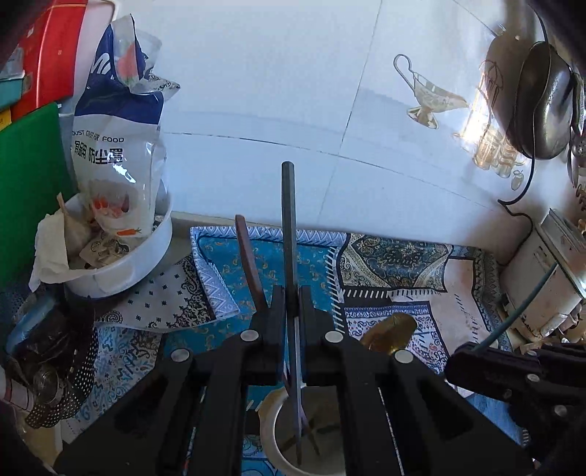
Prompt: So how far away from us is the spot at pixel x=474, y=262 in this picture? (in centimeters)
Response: 38.6 cm

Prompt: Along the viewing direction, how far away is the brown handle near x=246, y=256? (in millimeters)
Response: 131 mm

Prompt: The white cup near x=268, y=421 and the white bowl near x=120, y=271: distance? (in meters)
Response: 0.177 m

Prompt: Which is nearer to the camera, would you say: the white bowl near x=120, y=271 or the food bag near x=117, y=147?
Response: the food bag

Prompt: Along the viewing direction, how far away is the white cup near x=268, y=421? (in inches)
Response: 4.3 in

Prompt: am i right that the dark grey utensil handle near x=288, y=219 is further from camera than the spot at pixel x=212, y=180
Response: no

